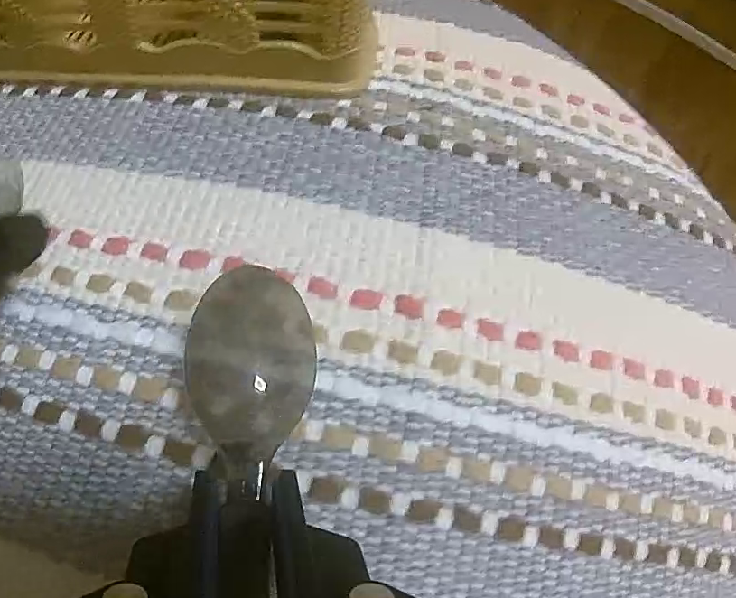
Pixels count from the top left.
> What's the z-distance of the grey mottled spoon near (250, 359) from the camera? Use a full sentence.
The grey mottled spoon near (250, 359) appears at a camera distance of 128 millimetres.
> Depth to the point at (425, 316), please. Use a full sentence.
Looking through the camera, the point at (425, 316) is about 161 millimetres away.
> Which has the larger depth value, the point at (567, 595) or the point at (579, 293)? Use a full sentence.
Of the two, the point at (567, 595) and the point at (579, 293), the farther is the point at (579, 293).
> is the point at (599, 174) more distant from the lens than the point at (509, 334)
yes
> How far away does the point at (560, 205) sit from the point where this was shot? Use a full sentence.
From the viewpoint of this photo, the point at (560, 205) is 192 millimetres away.
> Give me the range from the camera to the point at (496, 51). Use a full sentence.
From the lens, the point at (496, 51) is about 233 millimetres away.
